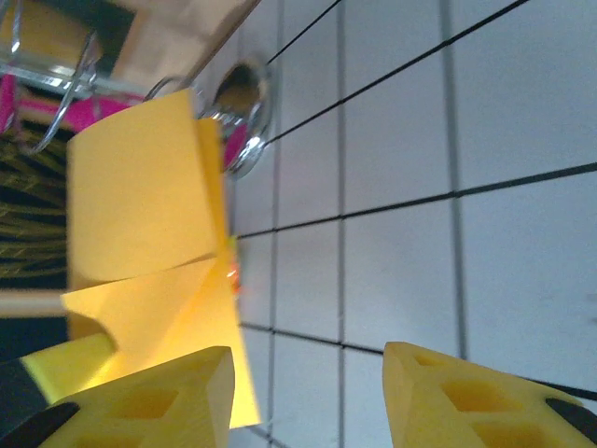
| closer to camera (point 500,130 vs point 297,366) | Point 500,130 |
| closer: point 400,15 or point 251,395 | Point 251,395 |
| 3D distance between point 297,366 and point 400,15 | 0.295 m |
